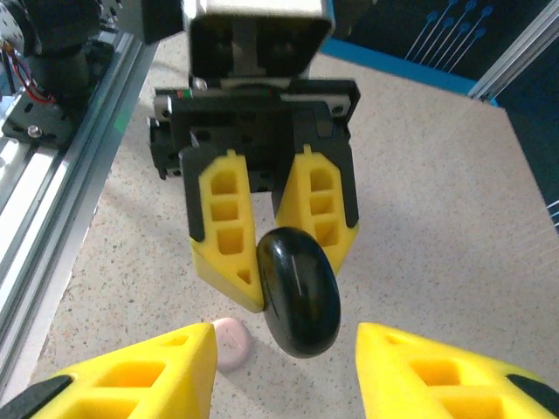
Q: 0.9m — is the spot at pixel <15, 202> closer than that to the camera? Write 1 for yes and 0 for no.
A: 1
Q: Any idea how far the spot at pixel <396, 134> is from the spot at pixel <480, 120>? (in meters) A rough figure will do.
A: 0.23
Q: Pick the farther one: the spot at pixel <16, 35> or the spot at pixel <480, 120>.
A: spot at pixel <480, 120>
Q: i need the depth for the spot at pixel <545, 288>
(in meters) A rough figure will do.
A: 0.50
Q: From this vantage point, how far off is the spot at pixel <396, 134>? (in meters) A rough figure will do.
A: 0.59
